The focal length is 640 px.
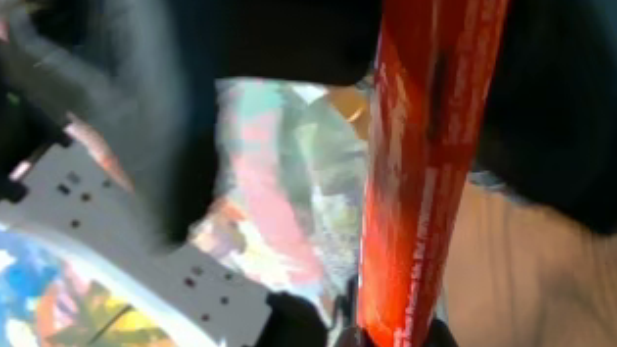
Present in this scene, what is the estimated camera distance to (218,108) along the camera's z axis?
0.051 metres

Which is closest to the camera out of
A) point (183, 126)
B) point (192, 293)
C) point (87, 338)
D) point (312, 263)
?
point (183, 126)

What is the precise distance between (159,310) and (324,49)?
0.360 meters

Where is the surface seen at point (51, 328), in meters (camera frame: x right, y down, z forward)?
(-0.536, 0.326, 1.425)

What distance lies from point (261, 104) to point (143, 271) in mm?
641

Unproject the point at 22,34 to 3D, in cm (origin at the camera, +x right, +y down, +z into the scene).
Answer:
(-4.3, -2.1, 10.0)

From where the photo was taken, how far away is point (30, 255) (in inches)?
52.05

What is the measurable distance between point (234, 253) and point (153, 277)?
0.793 meters

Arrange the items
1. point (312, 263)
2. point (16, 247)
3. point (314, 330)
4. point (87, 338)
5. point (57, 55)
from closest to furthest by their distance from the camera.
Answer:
point (57, 55) → point (314, 330) → point (312, 263) → point (16, 247) → point (87, 338)

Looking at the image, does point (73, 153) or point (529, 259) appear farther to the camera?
point (529, 259)

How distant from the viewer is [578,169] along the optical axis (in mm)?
79

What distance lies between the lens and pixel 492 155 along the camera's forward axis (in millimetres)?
96

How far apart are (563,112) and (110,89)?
0.056 meters

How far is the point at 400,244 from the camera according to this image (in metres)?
0.071

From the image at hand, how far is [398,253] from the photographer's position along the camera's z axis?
0.072 metres

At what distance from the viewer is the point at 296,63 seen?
0.132 meters

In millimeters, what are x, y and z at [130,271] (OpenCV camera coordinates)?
(-116, 64, 440)

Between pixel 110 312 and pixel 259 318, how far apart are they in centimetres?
97.7

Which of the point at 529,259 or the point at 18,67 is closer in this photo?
the point at 18,67

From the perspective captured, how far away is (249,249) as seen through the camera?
122.5 centimetres

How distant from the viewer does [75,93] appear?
0.281ft

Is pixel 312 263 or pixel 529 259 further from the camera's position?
pixel 312 263

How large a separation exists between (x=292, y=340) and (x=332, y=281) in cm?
73.7
